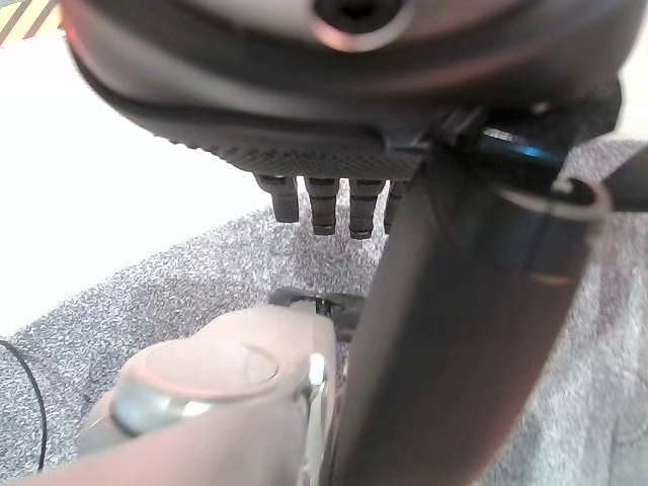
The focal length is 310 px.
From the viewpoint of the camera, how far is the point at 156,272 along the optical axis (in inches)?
17.98

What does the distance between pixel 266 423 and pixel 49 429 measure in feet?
1.626

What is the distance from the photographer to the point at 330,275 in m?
0.478

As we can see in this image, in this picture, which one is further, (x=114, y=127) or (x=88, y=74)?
(x=114, y=127)

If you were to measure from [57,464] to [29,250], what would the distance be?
0.303m

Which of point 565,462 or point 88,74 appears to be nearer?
point 88,74

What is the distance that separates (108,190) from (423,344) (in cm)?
55.8

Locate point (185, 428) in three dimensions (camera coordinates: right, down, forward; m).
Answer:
(-0.058, 0.066, 0.117)

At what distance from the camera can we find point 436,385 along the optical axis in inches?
2.38

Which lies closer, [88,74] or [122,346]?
[88,74]

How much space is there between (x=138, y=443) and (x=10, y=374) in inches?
20.41

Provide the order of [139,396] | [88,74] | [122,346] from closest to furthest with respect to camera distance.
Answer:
[88,74] → [139,396] → [122,346]

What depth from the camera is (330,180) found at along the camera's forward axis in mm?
166

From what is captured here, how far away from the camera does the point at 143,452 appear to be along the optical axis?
9.9 centimetres

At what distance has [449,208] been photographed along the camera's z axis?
2.08 inches

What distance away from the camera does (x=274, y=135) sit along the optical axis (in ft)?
0.199

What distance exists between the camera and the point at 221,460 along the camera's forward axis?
0.115 m

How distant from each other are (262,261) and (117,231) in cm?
21.8

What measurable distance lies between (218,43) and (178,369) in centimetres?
13.5

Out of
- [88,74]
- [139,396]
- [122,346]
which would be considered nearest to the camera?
[88,74]

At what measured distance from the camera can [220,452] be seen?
0.116 m

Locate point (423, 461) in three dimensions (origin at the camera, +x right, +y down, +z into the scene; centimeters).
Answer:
(1.9, 4.6, 6.9)

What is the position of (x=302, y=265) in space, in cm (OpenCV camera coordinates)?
(-5.5, 1.5, 47.5)
